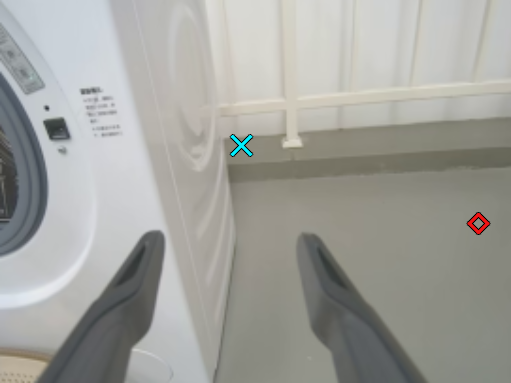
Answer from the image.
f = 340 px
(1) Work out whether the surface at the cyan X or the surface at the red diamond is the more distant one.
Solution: the surface at the cyan X
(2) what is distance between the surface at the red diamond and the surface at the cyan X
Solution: 69.5 cm
